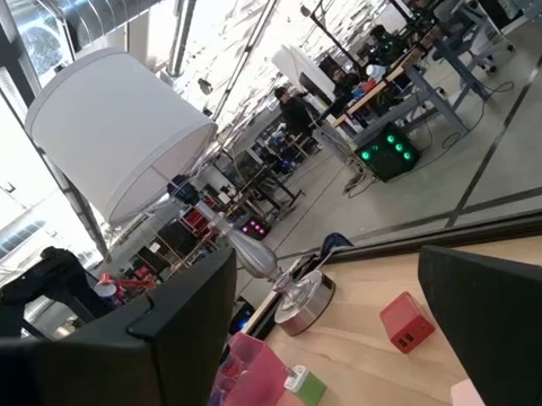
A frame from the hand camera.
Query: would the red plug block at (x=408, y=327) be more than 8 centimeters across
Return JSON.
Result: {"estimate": false}
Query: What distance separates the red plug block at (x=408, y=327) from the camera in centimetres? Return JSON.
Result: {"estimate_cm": 39.3}
